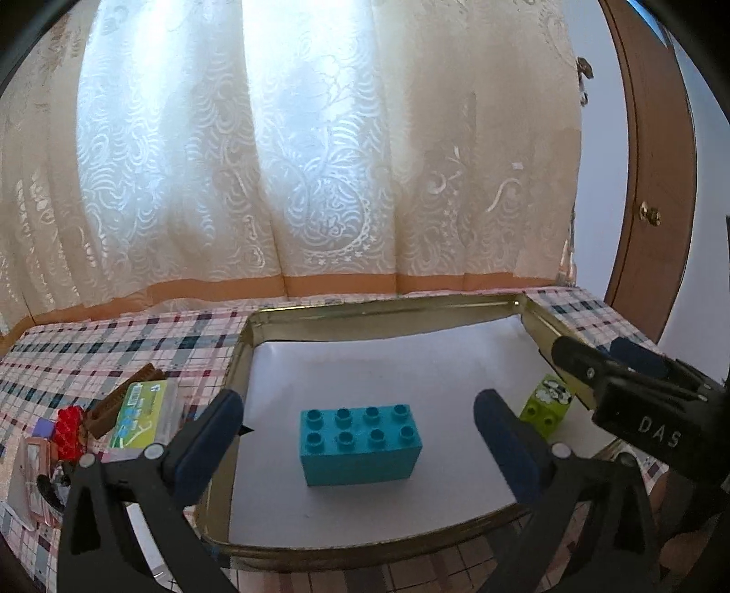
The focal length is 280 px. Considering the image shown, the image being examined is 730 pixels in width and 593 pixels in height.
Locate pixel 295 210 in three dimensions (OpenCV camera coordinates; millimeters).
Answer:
(-72, -118, 305)

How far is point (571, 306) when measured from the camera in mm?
350

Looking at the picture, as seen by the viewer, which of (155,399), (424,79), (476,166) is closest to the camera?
(155,399)

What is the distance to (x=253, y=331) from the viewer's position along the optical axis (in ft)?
0.771

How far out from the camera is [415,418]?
0.628ft

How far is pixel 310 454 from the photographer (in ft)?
0.405

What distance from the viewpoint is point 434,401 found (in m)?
0.206

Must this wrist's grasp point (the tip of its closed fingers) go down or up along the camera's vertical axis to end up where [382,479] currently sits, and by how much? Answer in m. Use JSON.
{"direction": "down", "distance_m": 0.065}

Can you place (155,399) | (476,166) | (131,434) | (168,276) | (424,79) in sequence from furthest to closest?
(168,276) > (476,166) > (424,79) > (155,399) > (131,434)

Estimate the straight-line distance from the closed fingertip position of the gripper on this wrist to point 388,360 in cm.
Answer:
11.9

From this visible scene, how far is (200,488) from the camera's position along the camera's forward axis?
0.063 metres

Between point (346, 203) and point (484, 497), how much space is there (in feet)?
1.009

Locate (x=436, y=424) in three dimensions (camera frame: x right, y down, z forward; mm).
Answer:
(58, 82, 185)

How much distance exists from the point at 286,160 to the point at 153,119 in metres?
0.215

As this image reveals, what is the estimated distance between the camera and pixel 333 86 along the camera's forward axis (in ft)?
0.729

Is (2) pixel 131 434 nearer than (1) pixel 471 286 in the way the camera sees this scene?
Yes

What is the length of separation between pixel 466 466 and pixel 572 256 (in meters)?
0.509

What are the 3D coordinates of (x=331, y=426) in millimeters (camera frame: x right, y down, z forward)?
(-14, 61, 139)

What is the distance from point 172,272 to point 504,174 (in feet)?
1.560

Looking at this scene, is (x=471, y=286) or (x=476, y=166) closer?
(x=476, y=166)

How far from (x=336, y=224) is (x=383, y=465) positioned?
0.263 metres

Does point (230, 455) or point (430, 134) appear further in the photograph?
point (430, 134)

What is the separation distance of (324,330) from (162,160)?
31.2 centimetres

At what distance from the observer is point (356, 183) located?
0.289 metres

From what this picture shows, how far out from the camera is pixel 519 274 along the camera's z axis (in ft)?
1.286

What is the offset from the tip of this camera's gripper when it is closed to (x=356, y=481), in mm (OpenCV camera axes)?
(0, 65, 12)

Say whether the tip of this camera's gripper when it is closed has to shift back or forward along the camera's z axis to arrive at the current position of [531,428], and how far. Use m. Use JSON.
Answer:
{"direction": "back", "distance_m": 0.058}
